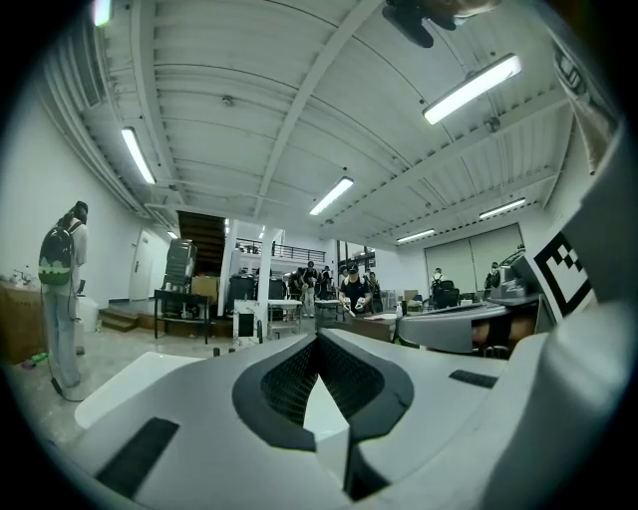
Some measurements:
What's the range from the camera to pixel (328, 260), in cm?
497.2 cm.
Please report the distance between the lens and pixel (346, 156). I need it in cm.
The camera is 185.9 cm from pixel (346, 156).
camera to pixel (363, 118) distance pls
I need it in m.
Estimated at 1.278 m.
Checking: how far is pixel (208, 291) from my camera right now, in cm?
Roughly 259.7 cm.
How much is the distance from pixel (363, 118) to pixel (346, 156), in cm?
The distance is about 60.6 cm.
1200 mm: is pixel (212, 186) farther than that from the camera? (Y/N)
Y.
